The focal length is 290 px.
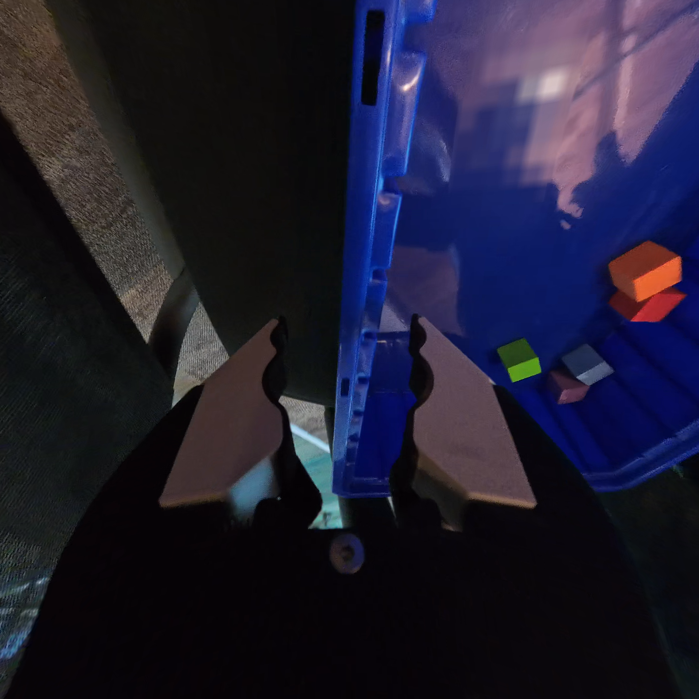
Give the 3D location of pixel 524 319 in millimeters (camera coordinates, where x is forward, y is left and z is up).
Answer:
(250, -149, 25)

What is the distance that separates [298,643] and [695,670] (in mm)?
485

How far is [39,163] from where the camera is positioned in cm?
56.9

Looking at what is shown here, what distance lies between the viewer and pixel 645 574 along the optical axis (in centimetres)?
32.1

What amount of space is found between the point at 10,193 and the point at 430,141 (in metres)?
0.223

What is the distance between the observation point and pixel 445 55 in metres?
0.140

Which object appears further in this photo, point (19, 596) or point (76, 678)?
point (19, 596)

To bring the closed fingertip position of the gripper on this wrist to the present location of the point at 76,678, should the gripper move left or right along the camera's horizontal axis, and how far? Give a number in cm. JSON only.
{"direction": "left", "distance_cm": 3.5}

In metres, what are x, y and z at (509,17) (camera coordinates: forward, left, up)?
(0.132, -0.072, 0.149)

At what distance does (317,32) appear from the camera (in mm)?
137

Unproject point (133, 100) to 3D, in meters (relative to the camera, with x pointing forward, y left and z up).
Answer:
(0.157, 0.115, 0.133)

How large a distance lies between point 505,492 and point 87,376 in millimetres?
247

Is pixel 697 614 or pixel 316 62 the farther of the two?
pixel 697 614

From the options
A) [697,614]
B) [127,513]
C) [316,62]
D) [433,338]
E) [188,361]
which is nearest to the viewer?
[127,513]

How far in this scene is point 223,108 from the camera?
157 millimetres

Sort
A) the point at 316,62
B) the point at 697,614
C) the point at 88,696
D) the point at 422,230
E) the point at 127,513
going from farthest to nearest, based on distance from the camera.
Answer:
the point at 697,614, the point at 422,230, the point at 316,62, the point at 127,513, the point at 88,696

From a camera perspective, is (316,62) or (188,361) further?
(188,361)

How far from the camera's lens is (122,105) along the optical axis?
161 mm

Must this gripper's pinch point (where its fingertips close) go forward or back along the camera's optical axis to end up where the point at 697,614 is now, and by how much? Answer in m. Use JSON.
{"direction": "forward", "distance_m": 0.133}

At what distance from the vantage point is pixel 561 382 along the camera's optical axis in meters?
0.285

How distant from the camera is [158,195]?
0.642ft

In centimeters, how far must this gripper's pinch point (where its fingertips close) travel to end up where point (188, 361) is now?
98.7

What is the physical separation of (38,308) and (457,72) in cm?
25.3

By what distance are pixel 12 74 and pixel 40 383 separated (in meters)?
0.704

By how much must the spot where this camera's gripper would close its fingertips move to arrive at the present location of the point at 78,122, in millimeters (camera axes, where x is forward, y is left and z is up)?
(387, 498, 402)

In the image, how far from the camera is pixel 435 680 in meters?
0.037

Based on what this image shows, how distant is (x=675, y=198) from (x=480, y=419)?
0.768 ft
